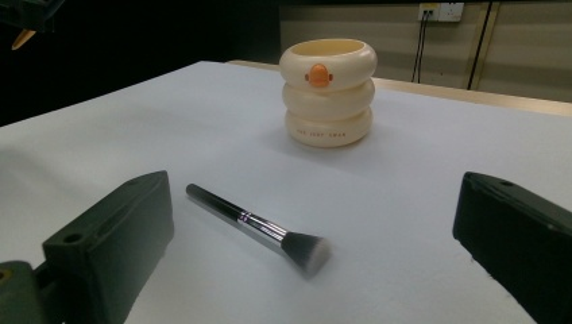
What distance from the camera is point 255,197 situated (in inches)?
10.46

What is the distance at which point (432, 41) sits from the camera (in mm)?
1329

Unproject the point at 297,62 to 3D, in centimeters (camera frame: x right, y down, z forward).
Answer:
(1.1, -9.6, 28.5)

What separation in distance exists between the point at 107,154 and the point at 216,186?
17.5 centimetres

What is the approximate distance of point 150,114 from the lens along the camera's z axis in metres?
0.461

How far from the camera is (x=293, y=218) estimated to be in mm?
240

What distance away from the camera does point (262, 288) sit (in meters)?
0.189

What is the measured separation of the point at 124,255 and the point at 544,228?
91 mm

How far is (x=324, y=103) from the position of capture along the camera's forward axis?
290 millimetres

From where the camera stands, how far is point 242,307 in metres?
0.180

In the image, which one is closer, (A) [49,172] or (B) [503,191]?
(B) [503,191]

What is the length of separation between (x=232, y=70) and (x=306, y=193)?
17.27 inches

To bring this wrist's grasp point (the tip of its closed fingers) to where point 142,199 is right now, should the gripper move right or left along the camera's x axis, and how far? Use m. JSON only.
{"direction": "left", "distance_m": 0.043}

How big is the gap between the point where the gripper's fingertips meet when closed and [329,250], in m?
0.114

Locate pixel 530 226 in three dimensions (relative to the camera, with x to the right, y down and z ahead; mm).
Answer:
(55, 15, 65)

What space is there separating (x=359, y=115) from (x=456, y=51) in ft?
4.205

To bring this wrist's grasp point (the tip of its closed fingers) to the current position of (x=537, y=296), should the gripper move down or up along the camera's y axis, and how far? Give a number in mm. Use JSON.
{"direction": "down", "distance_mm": 24}

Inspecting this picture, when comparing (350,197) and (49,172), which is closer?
(350,197)

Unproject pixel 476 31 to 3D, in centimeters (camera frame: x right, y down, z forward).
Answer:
(80.7, -54.7, 122.7)

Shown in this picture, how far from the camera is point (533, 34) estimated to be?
113.6 cm

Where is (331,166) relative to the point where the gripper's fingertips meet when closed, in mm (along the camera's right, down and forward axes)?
(37, -1, 183)

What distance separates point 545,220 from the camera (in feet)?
0.206

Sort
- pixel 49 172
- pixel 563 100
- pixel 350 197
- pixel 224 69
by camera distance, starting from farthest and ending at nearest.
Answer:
pixel 563 100 → pixel 224 69 → pixel 49 172 → pixel 350 197

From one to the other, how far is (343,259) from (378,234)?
1.41 inches

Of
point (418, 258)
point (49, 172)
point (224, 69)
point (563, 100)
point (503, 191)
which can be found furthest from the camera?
point (563, 100)

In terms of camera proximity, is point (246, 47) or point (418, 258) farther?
point (246, 47)

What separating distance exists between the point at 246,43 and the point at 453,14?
89.2cm
